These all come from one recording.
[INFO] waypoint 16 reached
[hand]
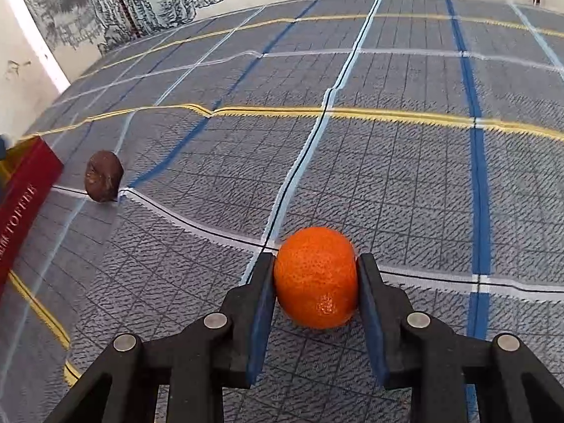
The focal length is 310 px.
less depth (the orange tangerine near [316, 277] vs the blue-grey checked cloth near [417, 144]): The orange tangerine.
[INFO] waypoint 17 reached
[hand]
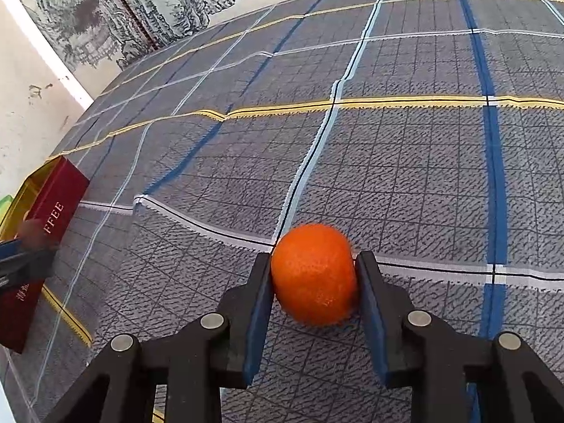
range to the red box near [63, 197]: 26.3 centimetres.
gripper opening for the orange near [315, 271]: 2.9 centimetres.
